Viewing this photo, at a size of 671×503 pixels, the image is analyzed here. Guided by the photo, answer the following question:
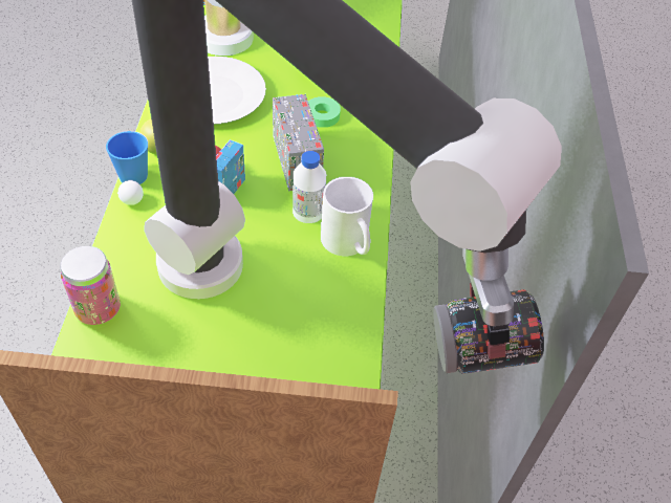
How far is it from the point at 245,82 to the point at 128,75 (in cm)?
122.0

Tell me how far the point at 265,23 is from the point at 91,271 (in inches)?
20.87

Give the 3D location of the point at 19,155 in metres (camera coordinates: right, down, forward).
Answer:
(-0.980, -0.297, 2.391)

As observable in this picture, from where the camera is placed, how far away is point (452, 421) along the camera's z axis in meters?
1.665

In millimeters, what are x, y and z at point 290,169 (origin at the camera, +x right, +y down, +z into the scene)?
(-79, -146, 1373)

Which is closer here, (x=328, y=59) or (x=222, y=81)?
(x=328, y=59)

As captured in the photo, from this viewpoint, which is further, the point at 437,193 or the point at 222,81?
the point at 222,81

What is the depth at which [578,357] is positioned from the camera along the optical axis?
2.773 feet

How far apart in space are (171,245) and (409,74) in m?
0.559

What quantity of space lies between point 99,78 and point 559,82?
6.511 feet

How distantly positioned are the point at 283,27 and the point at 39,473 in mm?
1378

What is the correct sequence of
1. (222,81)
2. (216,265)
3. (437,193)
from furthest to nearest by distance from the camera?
(222,81)
(216,265)
(437,193)

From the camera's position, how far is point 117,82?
8.657ft

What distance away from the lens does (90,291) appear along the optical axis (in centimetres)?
114.0

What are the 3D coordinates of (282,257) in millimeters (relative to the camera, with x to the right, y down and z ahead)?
(-90, 10, 1317)

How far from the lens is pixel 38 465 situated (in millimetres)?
1764

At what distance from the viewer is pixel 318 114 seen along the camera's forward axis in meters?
1.526

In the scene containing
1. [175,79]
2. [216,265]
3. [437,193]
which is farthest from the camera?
[216,265]

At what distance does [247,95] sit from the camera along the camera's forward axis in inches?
61.76

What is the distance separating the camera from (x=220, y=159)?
1.333m

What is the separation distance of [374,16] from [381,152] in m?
0.456

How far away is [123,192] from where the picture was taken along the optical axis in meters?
1.343

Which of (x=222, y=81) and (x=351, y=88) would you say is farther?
(x=222, y=81)
